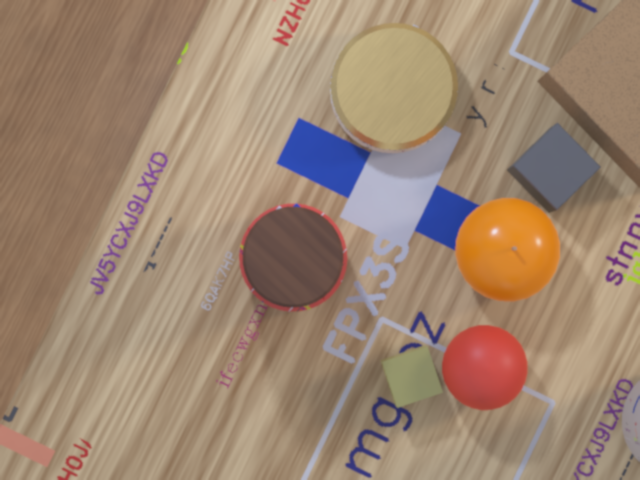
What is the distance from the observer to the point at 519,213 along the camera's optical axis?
1.128 metres

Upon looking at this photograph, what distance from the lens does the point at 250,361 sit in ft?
3.874

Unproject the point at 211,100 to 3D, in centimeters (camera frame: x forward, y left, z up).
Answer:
(118.6, 7.4, 9.5)

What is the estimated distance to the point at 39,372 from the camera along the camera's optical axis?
1.180 m

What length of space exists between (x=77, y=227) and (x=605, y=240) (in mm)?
1068

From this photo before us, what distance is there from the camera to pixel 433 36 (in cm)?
115.6

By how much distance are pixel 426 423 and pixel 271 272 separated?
18.2 cm

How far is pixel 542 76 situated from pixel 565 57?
0.028 m

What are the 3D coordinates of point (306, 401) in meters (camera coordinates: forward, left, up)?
(1.180, 0.009, -0.110)

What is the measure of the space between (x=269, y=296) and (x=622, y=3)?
30.5cm

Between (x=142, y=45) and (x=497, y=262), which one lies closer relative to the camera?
(x=497, y=262)

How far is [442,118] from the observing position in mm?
1151

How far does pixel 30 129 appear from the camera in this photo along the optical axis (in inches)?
84.06

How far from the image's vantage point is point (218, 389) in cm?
118.0

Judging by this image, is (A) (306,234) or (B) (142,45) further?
(B) (142,45)

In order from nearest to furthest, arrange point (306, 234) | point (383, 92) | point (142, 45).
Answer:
point (306, 234) < point (383, 92) < point (142, 45)

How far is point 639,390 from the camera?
115.0 cm
